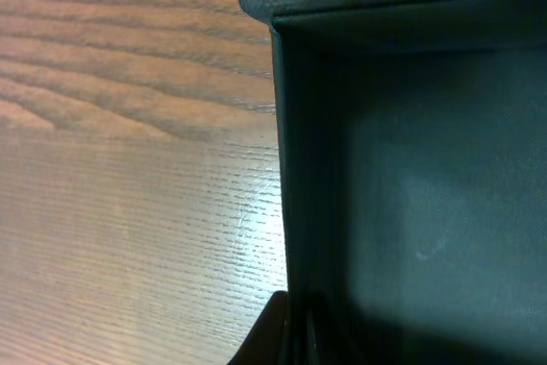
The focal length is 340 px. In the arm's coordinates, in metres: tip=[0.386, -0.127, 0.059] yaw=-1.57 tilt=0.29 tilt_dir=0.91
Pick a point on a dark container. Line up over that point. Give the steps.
Dark container: pixel (452, 98)
Going straight down, the gripper lands at: (329, 219)
Offset right in the image ≈ 0.044 m
Offset up in the image ≈ 0.057 m
Image right, in the arm's axes = (cos(yaw), sin(yaw)) = (cos(-1.57), sin(-1.57)) = (0.001, -1.000)
Image up, in the arm's axes = (-sin(yaw), cos(yaw)) = (1.000, 0.001)
Move = offset right * image right + offset up * image up = 0.044 * (0.001, -1.000) + 0.057 * (1.000, 0.001) = (0.057, -0.044) m
Goal = tip + move = (0.386, -0.127) + (0.057, -0.044) = (0.443, -0.171) m
Distance to move = sqrt(0.057^2 + (-0.044)^2) = 0.072 m
Already lined up (within 0.02 m)? 0.072 >= 0.02, so no
